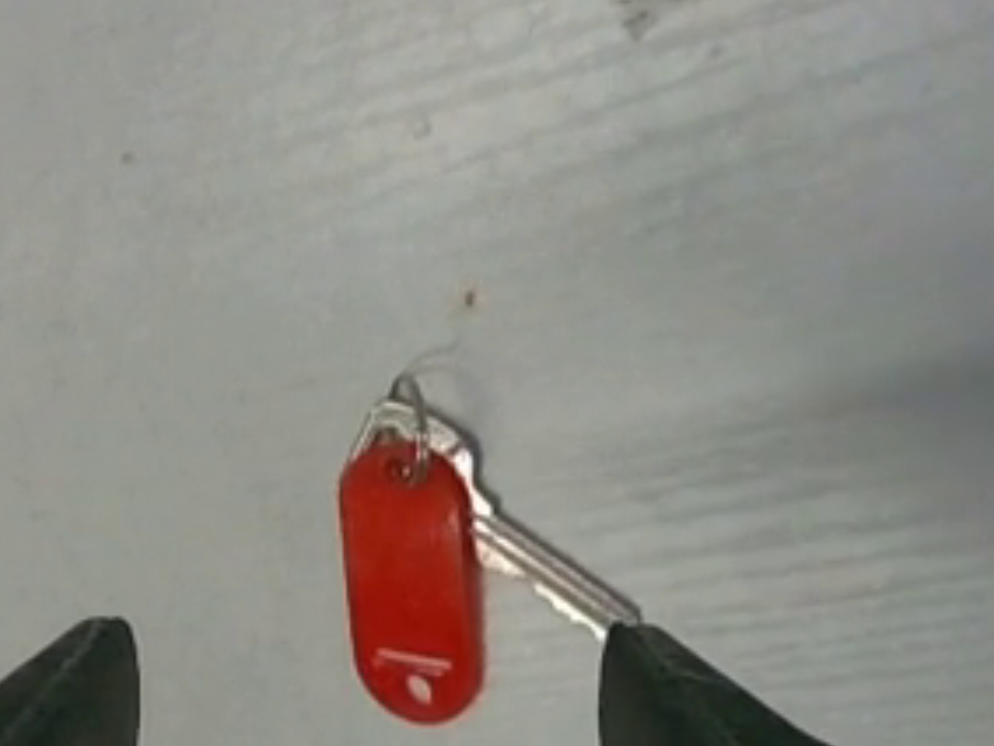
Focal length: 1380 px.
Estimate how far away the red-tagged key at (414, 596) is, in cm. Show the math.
Actual size ≈ 4.8 cm
Edge pixels: (398, 437), (427, 723)
Size in pixels = √((427 - 398)² + (723 - 437)²) = 287 px
Depth = focal length × actual size / size in pixels = 1380 × 4.8 / 287 = 23.1 cm
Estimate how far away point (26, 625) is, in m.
0.269
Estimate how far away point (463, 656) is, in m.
0.219
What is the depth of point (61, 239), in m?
0.236
